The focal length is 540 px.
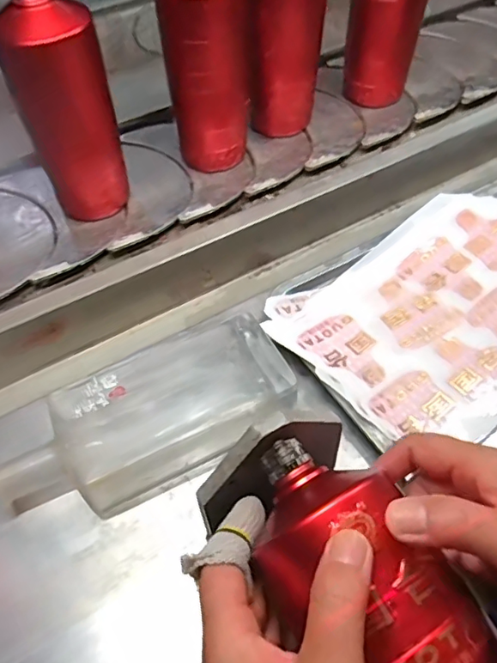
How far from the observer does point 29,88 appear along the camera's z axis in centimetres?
44.6

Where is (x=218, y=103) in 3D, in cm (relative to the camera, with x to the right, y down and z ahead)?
(-3.1, -23.1, 54.7)

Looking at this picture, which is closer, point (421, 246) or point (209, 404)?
point (209, 404)

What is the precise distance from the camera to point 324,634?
7.85 inches

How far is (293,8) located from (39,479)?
494 millimetres

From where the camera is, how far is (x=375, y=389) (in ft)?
1.44

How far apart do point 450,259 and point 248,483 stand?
344 millimetres

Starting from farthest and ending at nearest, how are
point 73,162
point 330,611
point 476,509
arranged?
point 73,162, point 476,509, point 330,611

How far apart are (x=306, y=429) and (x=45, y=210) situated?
411mm

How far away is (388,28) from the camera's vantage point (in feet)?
1.98

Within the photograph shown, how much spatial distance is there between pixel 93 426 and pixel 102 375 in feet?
0.15

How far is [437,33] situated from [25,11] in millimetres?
595

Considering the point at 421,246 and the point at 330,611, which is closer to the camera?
the point at 330,611

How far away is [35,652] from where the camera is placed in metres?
0.34

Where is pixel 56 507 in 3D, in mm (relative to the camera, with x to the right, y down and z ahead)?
(-144, 132, 398)

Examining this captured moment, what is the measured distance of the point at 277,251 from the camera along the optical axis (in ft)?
1.89

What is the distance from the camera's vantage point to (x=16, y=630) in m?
0.35

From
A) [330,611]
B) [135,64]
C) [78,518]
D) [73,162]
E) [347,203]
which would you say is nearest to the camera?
[330,611]

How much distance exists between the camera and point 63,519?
39.6cm

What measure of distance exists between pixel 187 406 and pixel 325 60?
0.56m

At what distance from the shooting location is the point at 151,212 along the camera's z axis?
0.56 metres

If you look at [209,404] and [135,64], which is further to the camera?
[135,64]

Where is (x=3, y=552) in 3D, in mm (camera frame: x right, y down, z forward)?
(-177, 160, 383)
